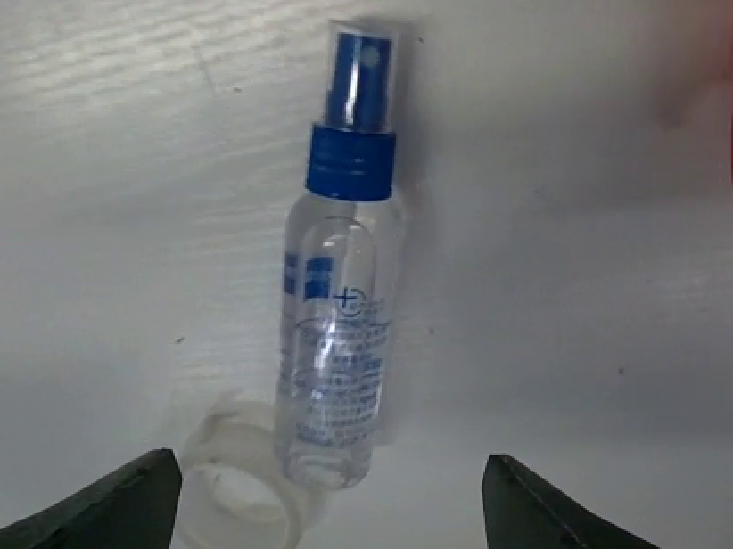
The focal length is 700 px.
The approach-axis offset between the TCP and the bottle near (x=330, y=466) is 4 cm.
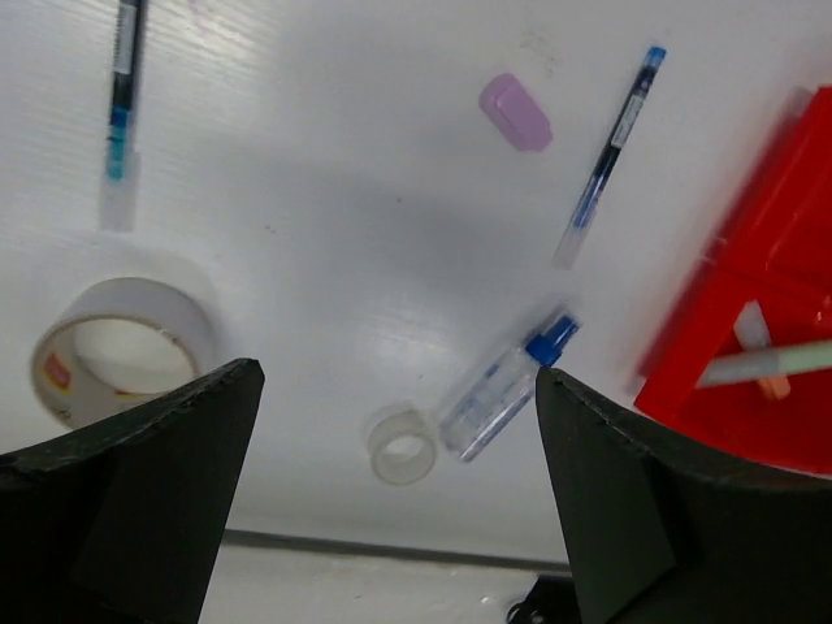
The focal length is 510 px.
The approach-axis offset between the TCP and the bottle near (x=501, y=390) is 11 cm.
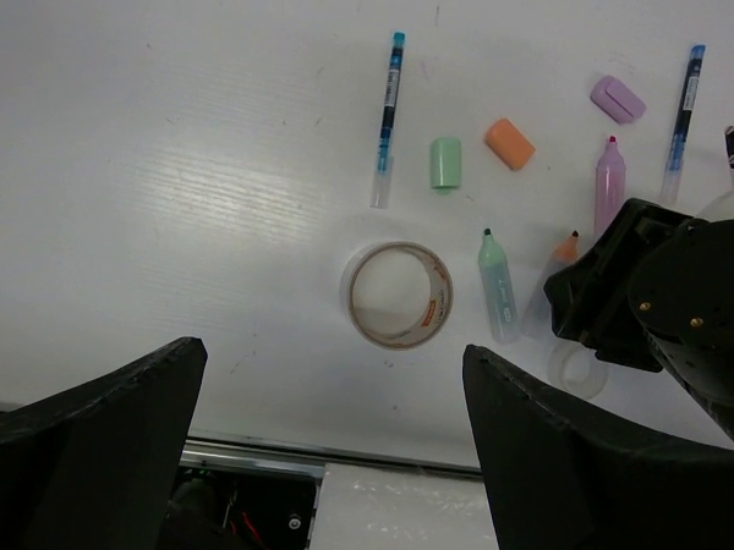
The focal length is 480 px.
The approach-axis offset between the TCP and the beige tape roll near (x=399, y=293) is 19 cm.
